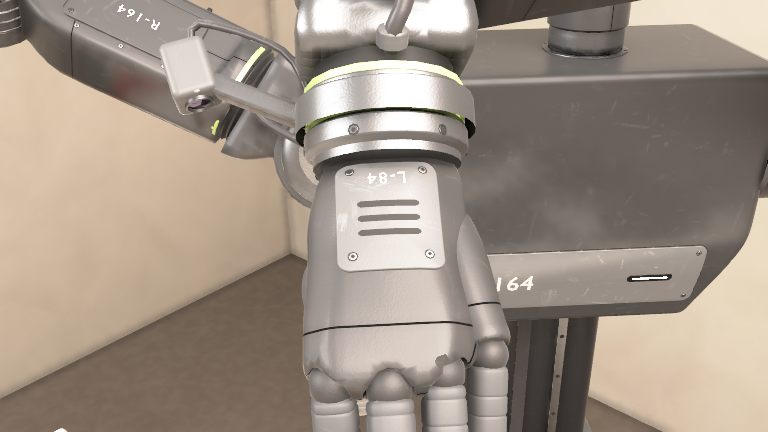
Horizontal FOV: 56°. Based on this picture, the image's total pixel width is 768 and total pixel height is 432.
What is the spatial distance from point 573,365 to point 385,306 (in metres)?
0.73

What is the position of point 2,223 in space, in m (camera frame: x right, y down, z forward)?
(-1.178, 0.023, 2.230)

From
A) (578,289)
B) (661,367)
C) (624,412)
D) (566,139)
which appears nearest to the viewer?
(566,139)

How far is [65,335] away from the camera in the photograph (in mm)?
2507

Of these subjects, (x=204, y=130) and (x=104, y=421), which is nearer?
(x=204, y=130)

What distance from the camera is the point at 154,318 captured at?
277.2cm

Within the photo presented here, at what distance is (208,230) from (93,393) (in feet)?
2.44

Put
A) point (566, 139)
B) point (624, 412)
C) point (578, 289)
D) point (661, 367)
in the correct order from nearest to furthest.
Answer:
1. point (566, 139)
2. point (578, 289)
3. point (661, 367)
4. point (624, 412)

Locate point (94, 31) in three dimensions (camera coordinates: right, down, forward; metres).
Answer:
(-0.215, -0.137, 0.537)

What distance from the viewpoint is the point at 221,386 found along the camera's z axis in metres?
2.43

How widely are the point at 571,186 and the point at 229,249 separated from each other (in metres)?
2.51

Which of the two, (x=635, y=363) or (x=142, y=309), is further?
(x=142, y=309)

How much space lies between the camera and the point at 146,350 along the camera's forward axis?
2.61 metres

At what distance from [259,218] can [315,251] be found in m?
2.84

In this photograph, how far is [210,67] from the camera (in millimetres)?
283

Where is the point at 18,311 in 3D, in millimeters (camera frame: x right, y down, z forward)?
(-1190, 311, 2353)

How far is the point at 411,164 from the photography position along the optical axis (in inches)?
9.62

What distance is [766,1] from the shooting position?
1610mm

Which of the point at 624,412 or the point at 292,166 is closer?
the point at 292,166

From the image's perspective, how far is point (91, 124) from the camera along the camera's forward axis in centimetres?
235.3

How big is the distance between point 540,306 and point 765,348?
1.54 m

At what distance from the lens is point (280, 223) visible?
3.13 meters

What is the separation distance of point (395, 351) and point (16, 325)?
8.145ft
